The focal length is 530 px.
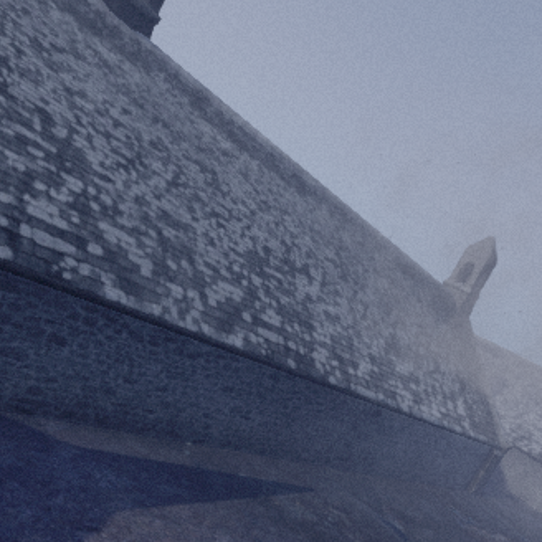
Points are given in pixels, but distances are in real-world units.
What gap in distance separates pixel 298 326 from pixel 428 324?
1136 centimetres

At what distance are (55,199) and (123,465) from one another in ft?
18.3

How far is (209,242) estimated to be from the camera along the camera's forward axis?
14.8 meters

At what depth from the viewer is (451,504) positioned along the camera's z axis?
70.2 ft

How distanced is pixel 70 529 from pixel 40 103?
8.87 metres

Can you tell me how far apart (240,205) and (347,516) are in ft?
32.3

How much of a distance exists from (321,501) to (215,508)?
4.52 m

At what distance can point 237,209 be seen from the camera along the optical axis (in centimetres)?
1672

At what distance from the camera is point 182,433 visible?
44.5 feet

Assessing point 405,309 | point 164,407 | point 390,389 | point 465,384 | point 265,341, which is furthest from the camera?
point 465,384

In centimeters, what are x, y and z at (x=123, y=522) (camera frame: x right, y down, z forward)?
(-254, 438, 883)

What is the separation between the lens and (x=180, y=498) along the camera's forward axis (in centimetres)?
1063

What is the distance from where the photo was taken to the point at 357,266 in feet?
71.1

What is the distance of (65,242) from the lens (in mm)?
11038

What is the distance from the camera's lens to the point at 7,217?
10.3 metres

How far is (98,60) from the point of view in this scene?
14.9 metres

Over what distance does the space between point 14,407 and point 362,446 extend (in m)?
12.2

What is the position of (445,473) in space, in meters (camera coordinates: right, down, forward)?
(8.42, 9.78, 23.66)

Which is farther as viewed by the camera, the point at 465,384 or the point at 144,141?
the point at 465,384

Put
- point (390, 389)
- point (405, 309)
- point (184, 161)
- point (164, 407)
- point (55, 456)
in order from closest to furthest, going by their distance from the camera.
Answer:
point (55, 456)
point (164, 407)
point (184, 161)
point (390, 389)
point (405, 309)

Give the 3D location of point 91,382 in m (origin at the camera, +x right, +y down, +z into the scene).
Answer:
(-3.86, 2.50, 11.66)

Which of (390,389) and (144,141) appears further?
(390,389)
